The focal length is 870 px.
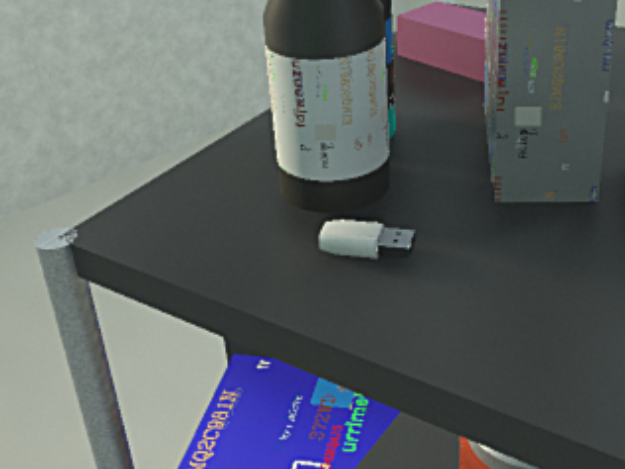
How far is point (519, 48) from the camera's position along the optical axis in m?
0.311

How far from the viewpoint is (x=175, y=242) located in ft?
1.120

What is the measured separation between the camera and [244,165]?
0.392 metres

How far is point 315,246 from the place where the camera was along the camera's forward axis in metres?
0.331

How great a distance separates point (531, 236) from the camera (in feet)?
1.068

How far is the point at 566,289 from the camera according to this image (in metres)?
0.296

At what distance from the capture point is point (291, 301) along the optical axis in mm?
303

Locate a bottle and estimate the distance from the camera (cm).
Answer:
(327, 68), 31.7 cm

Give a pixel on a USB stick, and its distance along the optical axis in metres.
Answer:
(364,240), 0.317 metres

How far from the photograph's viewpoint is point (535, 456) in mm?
251

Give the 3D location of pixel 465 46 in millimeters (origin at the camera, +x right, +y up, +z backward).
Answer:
(82, 100, -452)
